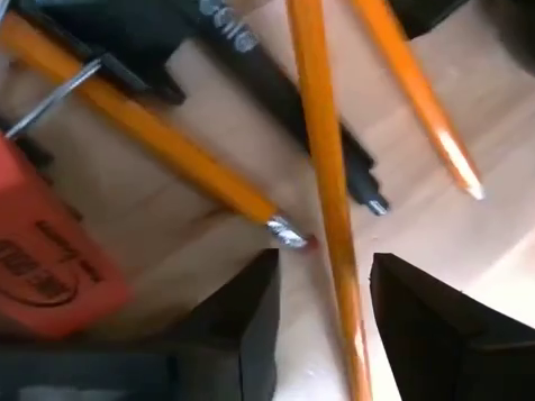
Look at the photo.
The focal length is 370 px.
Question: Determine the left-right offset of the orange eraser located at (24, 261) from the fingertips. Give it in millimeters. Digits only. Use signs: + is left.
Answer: +60

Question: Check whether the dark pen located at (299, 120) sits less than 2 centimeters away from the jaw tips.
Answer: No.

